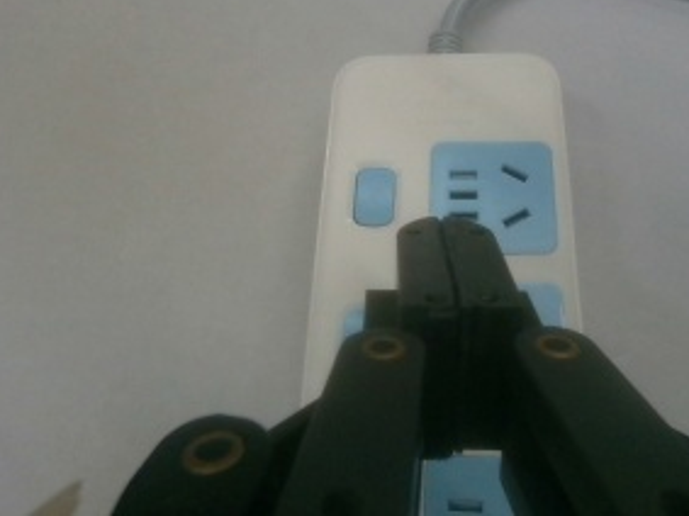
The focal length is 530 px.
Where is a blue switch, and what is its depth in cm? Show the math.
Pixel: (373, 181)
Endpoints: (354, 197), (395, 197)
Size in pixels = 395 − 354 = 41 px
Actual size ≈ 1.2 cm
Depth = focal length × actual size ÷ size in pixels = 530 × 1.2 ÷ 41 = 15.5 cm
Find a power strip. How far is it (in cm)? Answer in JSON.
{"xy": [446, 144], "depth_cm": 15.4}
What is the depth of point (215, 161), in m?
0.191
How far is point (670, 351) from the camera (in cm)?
15.7
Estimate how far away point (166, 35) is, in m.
0.213
